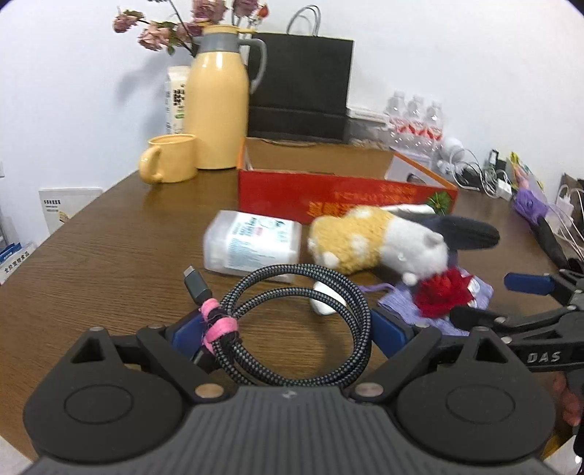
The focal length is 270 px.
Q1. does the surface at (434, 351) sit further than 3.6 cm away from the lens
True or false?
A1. true

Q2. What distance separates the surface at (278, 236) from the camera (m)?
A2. 0.238 m

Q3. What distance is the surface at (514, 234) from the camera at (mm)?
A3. 422 mm

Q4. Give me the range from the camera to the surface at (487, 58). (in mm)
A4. 546 mm

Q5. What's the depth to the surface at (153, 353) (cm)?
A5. 7.2 cm

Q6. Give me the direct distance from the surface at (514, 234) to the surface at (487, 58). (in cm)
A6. 61.5 cm

